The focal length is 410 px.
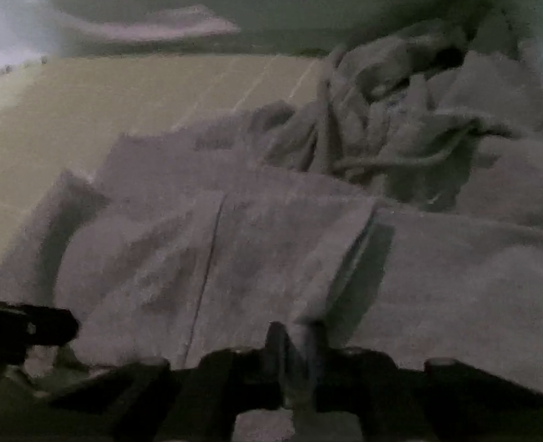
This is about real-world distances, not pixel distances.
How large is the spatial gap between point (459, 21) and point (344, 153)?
184mm

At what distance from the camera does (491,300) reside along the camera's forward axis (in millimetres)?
152

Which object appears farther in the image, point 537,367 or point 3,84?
point 3,84

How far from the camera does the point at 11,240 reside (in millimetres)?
257

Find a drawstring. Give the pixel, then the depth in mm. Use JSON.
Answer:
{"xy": [408, 161], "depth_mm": 189}

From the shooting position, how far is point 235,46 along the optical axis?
0.39 meters

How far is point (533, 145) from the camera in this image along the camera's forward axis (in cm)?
18.0

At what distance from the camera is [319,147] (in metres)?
0.22

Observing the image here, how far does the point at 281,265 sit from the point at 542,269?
115mm

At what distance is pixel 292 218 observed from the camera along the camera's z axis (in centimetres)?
17.0

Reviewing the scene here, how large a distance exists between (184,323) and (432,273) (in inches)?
4.14

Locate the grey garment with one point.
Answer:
[347, 267]

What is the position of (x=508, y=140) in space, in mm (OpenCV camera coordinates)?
(124, -43, 190)

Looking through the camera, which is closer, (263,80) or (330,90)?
(330,90)

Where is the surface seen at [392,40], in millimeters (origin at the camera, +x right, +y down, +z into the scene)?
(91, -139, 288)

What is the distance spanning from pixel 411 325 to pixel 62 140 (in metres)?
0.33

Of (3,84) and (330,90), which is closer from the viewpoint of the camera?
(330,90)

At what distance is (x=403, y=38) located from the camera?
292mm

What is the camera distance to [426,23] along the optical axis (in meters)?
0.29
